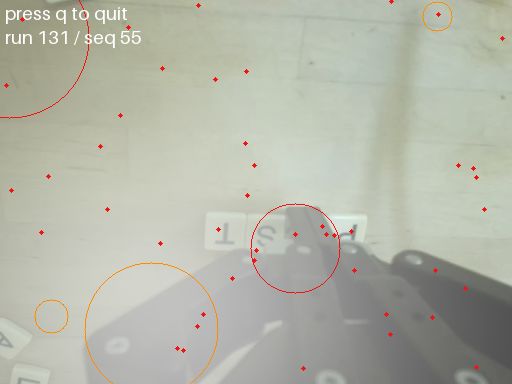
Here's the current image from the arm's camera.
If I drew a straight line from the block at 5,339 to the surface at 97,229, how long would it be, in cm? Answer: About 8.0cm
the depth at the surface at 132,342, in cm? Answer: About 8.4cm
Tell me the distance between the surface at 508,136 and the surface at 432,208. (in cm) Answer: About 4.4cm
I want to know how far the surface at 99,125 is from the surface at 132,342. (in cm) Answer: About 10.3cm
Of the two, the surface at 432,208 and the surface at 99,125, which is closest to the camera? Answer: The surface at 99,125
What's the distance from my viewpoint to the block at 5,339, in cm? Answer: About 19.1cm
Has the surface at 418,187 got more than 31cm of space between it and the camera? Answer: No
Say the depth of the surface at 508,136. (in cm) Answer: About 18.1cm
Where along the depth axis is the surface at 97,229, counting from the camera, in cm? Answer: About 17.7cm
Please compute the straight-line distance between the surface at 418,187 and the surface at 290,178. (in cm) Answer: About 6.0cm
